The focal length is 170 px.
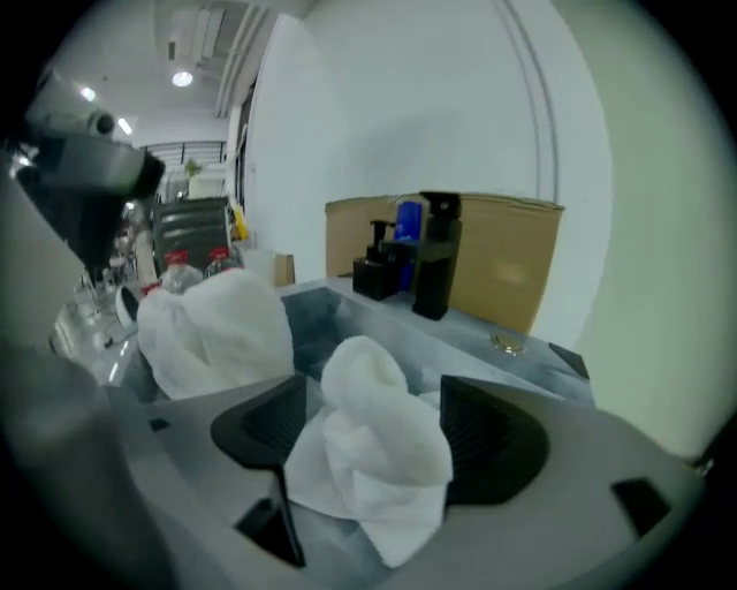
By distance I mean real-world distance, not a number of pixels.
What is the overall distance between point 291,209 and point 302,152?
0.266 metres

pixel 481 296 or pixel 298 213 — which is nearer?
pixel 481 296

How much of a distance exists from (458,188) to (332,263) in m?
0.435

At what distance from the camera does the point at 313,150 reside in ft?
1.817

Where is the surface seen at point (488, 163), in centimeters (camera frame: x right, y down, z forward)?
(21.2, -22.6, 22.7)

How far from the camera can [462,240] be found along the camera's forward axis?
0.272m

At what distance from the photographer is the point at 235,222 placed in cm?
159.8

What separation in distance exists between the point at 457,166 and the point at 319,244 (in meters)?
0.522

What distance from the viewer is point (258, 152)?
1.075 meters

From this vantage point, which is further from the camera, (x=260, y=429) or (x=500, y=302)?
(x=500, y=302)

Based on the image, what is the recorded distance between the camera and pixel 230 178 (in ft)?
11.052

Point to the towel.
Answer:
(370, 451)

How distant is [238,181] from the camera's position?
303.5 centimetres

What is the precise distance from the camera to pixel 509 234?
216mm

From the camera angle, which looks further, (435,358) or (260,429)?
(435,358)

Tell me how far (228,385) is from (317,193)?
2.119 ft

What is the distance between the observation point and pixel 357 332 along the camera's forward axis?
309mm

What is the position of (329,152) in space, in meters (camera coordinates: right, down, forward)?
(-0.131, -0.476, 0.495)
